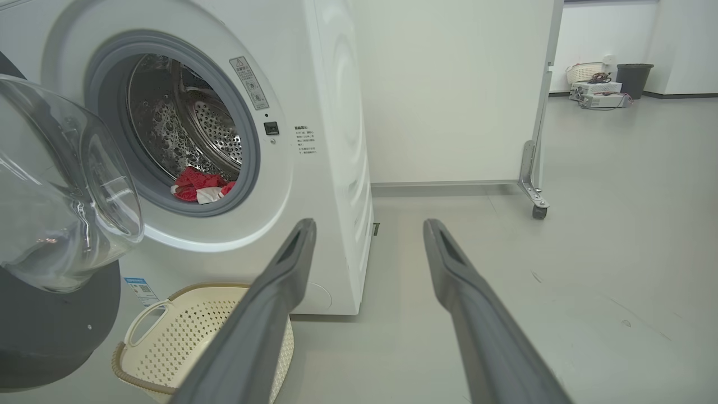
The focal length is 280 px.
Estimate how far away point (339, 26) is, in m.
0.52
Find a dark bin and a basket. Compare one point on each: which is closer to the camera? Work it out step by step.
Dark bin: pixel (631, 76), depth ~ 200.4 cm
Basket: pixel (153, 361), depth ~ 51.4 cm
Compare the depths: 51.4 < 200.4
Answer: basket
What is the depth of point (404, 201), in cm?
112.5
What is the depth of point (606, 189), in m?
1.03
